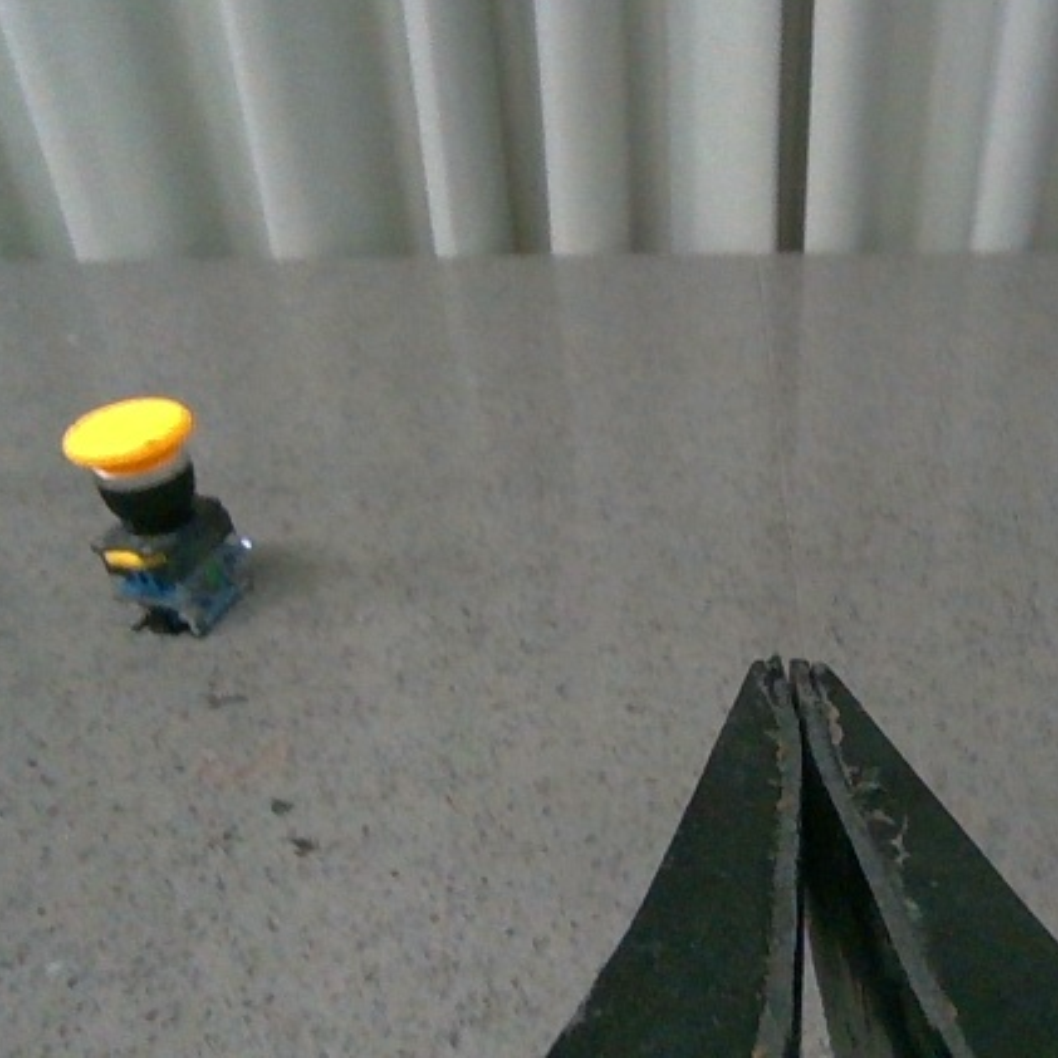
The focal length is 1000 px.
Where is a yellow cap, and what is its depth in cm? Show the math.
Location: (131, 436)
Opposite edges: (64, 436), (187, 436)
Size in pixels = 187 - 64 = 123 px
Physical size ≈ 3.9 cm
Distance from the camera = focal length · physical size / size in pixels = 1000 · 3.9 / 123 = 31.7 cm
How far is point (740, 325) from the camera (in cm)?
58.6
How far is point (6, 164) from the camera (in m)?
0.710
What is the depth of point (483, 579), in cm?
37.5
